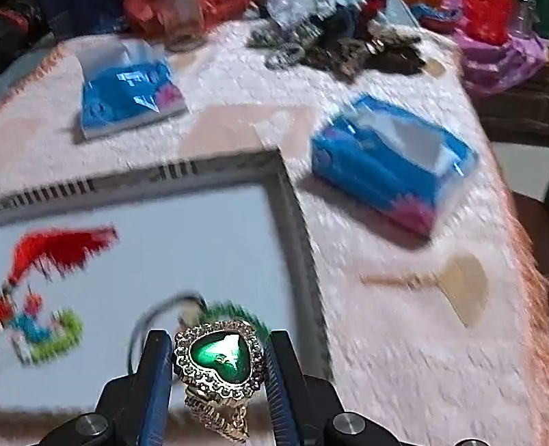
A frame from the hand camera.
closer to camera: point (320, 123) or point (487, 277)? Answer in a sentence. In this photo, of point (320, 123) and point (487, 277), the one closer to the camera is point (487, 277).
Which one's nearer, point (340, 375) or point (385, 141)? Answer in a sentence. Of point (340, 375) and point (385, 141), the shallower in depth is point (340, 375).
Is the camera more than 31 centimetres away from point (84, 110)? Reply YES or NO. YES
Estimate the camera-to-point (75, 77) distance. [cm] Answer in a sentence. Point (75, 77) sits 62.4 centimetres from the camera.
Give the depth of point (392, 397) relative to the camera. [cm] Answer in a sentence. Point (392, 397) lies at roughly 25.6 centimetres from the camera.
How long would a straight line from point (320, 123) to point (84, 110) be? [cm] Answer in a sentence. Point (84, 110) lies at a distance from point (320, 123) of about 28.3 centimetres.
